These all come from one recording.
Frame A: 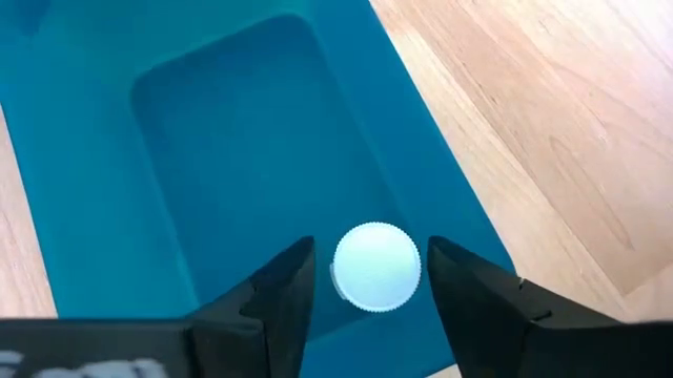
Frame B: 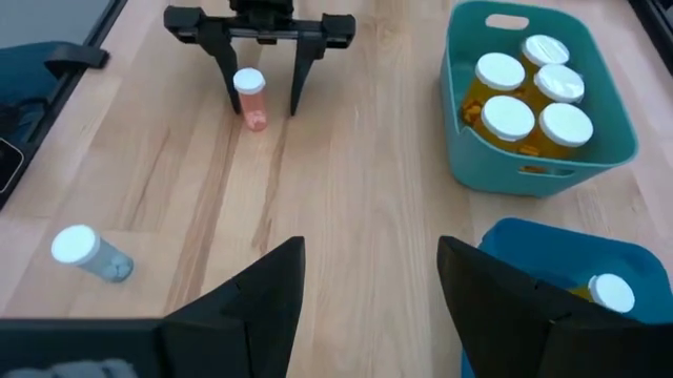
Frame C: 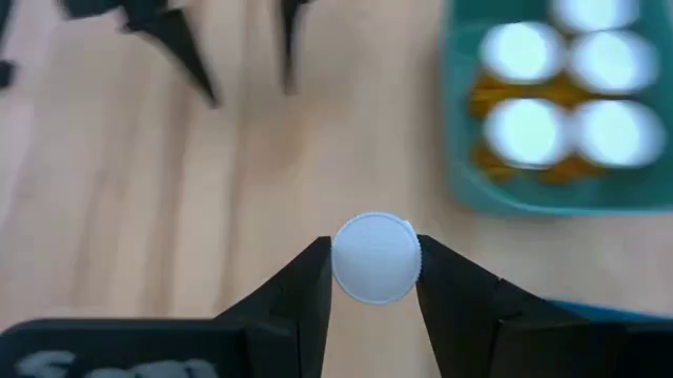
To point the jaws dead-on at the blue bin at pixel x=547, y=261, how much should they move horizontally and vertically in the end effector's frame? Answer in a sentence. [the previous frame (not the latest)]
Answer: The horizontal and vertical correction to target the blue bin at pixel x=547, y=261 is 6.6 in right and 4.0 in down.
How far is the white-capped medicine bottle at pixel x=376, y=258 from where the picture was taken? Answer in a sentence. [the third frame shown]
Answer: In camera coordinates, the white-capped medicine bottle at pixel x=376, y=258 has a depth of 3.7 in.
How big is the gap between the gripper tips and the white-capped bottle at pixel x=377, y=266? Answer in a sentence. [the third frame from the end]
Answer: The straight-line distance between the gripper tips and the white-capped bottle at pixel x=377, y=266 is 0.4 in.
